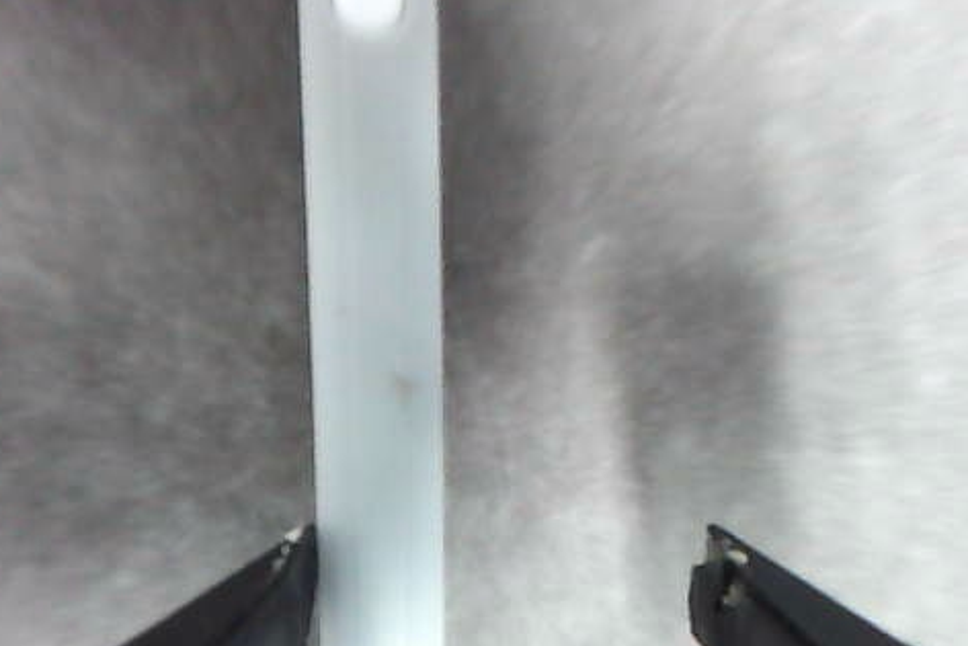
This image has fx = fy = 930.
How far sideways must you move the gripper to be aligned with the handle seen at 374,351? (Unit: cm) Tell me briefly.
2.0 centimetres to the left, approximately.
Robot, how far forward along the gripper's axis is the handle seen at 374,351 from your fingertips? (Unit: cm) Tell me briefly.
About 1.6 centimetres, forward only.
